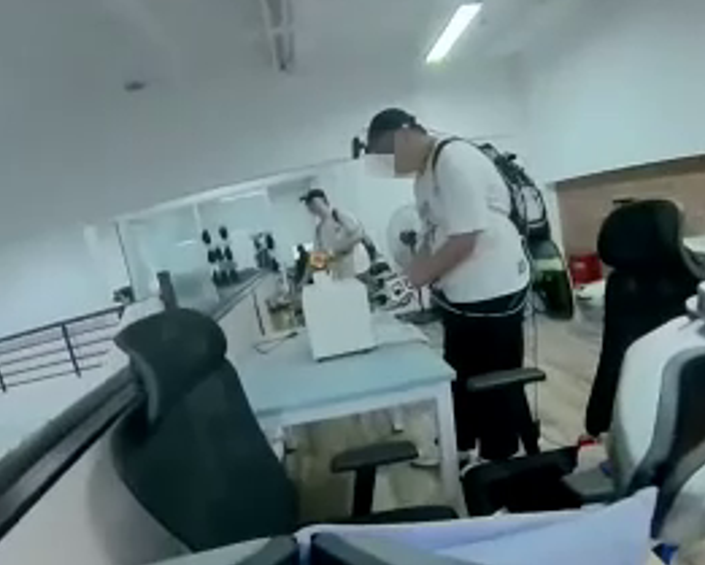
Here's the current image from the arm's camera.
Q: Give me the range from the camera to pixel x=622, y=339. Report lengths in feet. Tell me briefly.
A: 3.5 ft from the camera.
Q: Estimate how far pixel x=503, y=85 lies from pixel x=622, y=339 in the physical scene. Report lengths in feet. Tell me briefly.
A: Close to 16.3 ft.
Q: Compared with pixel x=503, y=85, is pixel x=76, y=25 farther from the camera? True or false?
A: False.
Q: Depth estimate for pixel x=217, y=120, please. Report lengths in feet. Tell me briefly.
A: The camera is 15.6 ft from pixel x=217, y=120.
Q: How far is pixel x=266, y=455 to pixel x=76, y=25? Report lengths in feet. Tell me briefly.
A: Looks like 12.6 ft.
